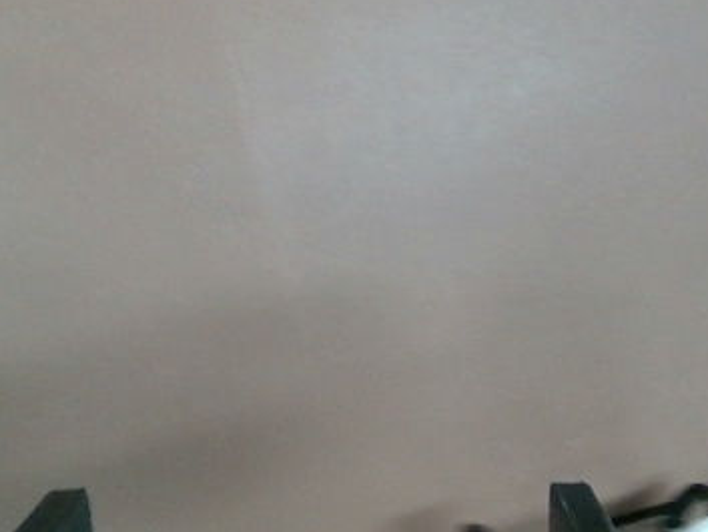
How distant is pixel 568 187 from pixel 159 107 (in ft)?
0.972

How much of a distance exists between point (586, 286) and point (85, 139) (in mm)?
372

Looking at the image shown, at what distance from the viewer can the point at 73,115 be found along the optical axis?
53.6 cm

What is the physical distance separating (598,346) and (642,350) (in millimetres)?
34

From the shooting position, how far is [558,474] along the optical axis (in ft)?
1.909

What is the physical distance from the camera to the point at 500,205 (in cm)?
55.6

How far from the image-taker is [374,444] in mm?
573

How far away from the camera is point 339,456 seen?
0.573 meters

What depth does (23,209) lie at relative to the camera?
54.2 centimetres

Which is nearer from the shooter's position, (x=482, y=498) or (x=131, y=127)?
(x=131, y=127)

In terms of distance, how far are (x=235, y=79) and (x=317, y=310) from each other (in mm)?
173

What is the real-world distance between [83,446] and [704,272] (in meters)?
0.469

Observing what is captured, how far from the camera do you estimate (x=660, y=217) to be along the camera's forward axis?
562 millimetres

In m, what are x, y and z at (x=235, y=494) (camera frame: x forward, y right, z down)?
(0.573, -0.085, 0.164)

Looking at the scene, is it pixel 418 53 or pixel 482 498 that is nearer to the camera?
pixel 418 53

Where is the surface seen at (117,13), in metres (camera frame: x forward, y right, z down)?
(0.529, -0.163, -0.175)

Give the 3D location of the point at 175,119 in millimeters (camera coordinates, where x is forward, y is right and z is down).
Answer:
(539, -124, -102)

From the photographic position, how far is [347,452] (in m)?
0.573

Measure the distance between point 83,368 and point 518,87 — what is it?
368 millimetres

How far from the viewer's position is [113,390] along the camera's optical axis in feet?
1.838
